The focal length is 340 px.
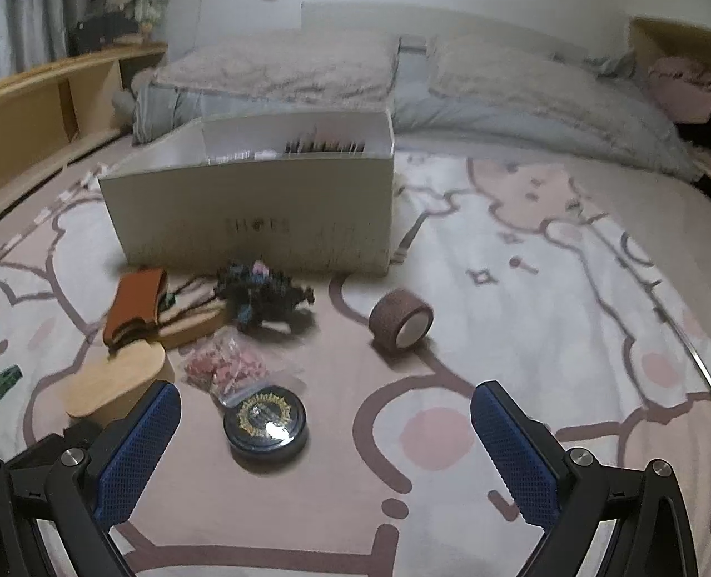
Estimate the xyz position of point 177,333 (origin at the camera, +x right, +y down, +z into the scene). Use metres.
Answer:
(-0.134, 0.035, 0.234)

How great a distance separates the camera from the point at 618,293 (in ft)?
0.965

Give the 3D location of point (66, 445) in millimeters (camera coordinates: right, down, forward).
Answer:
(-132, 74, 104)

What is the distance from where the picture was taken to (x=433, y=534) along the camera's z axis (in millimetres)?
139

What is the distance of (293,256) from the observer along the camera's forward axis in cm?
31.4

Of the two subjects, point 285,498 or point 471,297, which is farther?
point 471,297

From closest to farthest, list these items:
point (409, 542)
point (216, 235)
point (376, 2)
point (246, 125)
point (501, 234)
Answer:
point (409, 542)
point (216, 235)
point (501, 234)
point (246, 125)
point (376, 2)

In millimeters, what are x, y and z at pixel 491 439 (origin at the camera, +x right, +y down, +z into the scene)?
(42, 45, 91)

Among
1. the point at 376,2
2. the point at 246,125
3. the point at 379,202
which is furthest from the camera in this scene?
the point at 376,2

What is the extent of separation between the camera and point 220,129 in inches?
18.59

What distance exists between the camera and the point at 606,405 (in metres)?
0.192

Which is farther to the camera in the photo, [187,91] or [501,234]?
[187,91]

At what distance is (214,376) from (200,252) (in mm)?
159

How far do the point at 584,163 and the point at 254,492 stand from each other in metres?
0.965

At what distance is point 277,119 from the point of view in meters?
0.464

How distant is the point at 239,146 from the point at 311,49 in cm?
59.3

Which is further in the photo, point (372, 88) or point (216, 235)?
point (372, 88)

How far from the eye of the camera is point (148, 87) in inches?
27.20

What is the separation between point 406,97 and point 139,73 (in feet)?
2.785

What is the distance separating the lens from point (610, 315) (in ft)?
0.880

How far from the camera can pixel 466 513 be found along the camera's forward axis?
147 mm

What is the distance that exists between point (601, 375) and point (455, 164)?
40.8 centimetres

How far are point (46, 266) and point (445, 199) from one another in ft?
1.790
